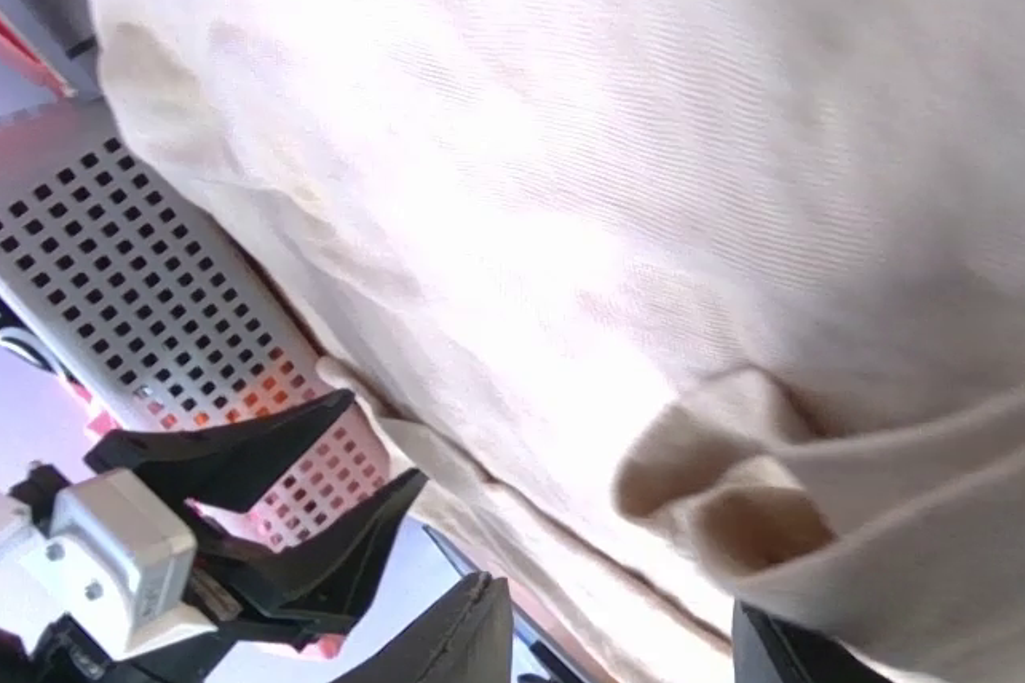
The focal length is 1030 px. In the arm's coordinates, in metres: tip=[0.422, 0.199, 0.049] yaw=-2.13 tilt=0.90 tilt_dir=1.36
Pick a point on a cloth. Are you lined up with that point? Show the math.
Cloth: at (971, 267)
Where the gripper would land if lowered vertically: (683, 521)
Error right in the picture ≈ 0.016 m
Error up in the picture ≈ 0.068 m
Picture right, in the arm's axes = (cos(yaw), sin(yaw)) = (cos(-2.13), sin(-2.13)) = (-0.531, -0.848)
Picture up, in the arm's axes = (-sin(yaw), cos(yaw)) = (0.848, -0.531)
Move = error right × picture right + error up × picture up = 0.016 × (-0.531, -0.848) + 0.068 × (0.848, -0.531) = (0.049, -0.050) m
New position = tip + move = (0.422, 0.199) + (0.049, -0.050) = (0.471, 0.149) m
Distance to move = √(0.049² + (-0.050)²) = 0.070 m
Lined up (within 0.02 m)? 0.070 ≥ 0.02, so no
